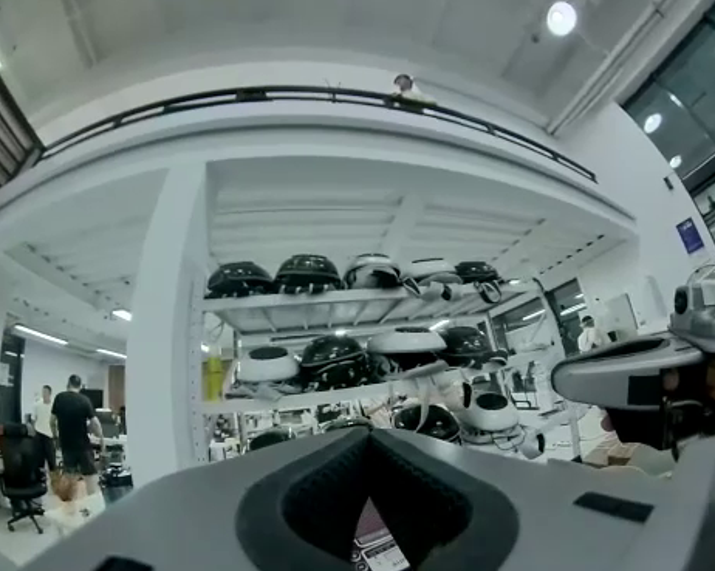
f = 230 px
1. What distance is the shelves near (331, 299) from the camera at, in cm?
100.0 cm
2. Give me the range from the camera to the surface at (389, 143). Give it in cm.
139.2 cm
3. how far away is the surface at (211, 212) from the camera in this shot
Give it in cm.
116.0 cm
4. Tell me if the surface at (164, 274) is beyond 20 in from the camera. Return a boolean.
true
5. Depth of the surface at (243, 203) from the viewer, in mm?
1750 mm
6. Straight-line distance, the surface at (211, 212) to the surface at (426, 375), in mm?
1363 mm
